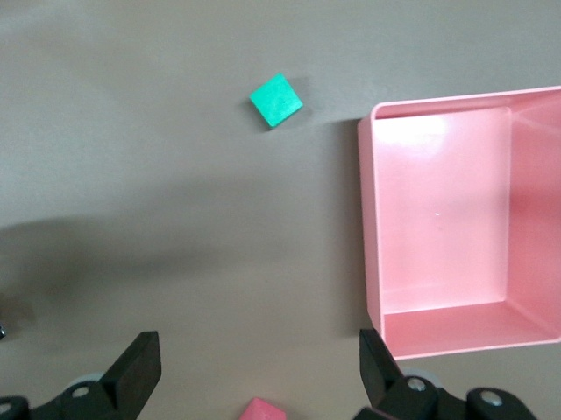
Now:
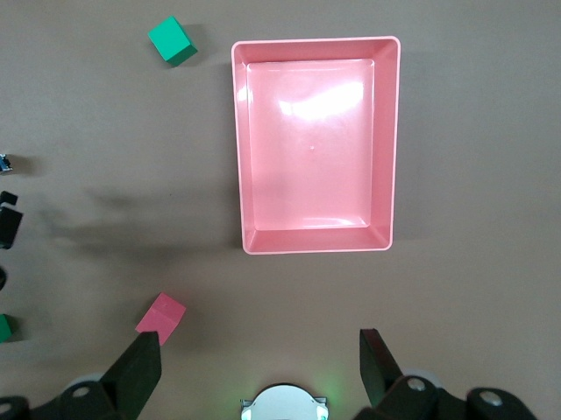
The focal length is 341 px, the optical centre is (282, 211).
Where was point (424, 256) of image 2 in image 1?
out of view
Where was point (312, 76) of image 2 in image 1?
[438, 131]
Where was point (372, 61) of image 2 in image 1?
[508, 110]
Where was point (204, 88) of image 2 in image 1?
[308, 153]
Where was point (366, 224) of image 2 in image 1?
[502, 297]
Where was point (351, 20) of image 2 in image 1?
[482, 63]
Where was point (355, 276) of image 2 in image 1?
[488, 357]
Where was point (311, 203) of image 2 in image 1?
[436, 278]
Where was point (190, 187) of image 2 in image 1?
[291, 271]
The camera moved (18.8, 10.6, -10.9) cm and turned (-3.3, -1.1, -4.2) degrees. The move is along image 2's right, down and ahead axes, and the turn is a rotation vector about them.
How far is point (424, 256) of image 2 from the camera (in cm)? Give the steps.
Same point in image 1: out of view, so can't triangulate
Estimated depth: about 65.8 cm
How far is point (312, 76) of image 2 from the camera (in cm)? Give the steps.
Same point in image 1: (438, 131)
Lens distortion: small
Corrected for the turn = (438, 131) rotated by (3.3, 1.1, 4.2) degrees = (455, 121)
Shift in x = 455 - 312 = 143 px
Pixels from centre = 455 - 282 = 173 px
Depth = (focal length * move right - pixels from centre * move ahead) / shift = (341 * 18.8 - 173 * (-10.9)) / 143 = (6410.8 - (-1885.7)) / 143 = 8296.5 / 143 = 58.0 cm
